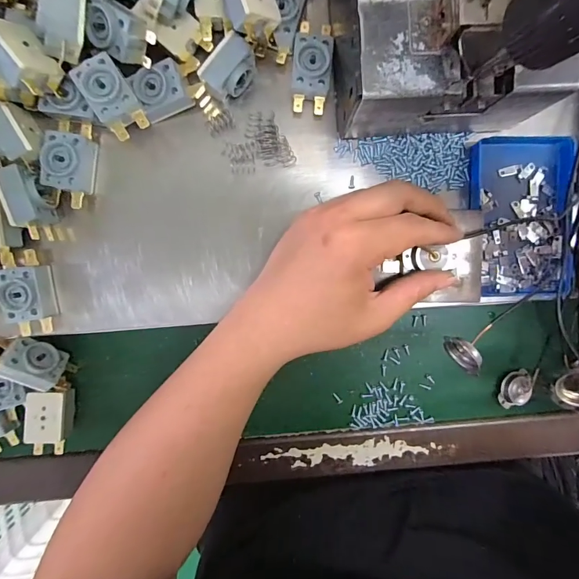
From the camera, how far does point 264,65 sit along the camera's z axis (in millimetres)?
266

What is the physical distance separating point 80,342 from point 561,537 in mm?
388

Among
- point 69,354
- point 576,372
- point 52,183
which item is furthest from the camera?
point 69,354

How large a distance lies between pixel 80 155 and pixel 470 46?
0.243 metres

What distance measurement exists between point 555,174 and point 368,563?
12.68 inches

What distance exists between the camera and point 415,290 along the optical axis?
0.232m

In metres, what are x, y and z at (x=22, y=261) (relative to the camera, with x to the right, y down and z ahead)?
(-0.184, -0.020, 0.274)

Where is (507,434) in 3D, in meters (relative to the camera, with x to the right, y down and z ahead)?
(0.187, 0.123, 0.313)

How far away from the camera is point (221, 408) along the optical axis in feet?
0.797

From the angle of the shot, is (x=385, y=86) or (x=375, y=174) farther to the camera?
(x=375, y=174)

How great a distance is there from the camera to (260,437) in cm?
31.7

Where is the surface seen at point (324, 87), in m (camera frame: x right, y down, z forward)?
(0.025, -0.139, 0.254)

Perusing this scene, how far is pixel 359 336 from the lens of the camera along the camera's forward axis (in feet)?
0.741

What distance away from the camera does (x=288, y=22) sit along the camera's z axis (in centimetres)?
24.6

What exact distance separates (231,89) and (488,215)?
203 millimetres

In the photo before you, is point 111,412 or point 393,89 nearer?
point 393,89

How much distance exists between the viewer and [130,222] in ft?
0.915

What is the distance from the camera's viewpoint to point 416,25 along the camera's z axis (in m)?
0.186

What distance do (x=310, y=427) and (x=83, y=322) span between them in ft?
0.631

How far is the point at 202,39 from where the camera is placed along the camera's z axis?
252mm

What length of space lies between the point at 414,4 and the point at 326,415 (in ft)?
0.930

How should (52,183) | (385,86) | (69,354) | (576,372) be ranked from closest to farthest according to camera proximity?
(385,86)
(576,372)
(52,183)
(69,354)

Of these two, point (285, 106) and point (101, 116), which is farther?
point (285, 106)
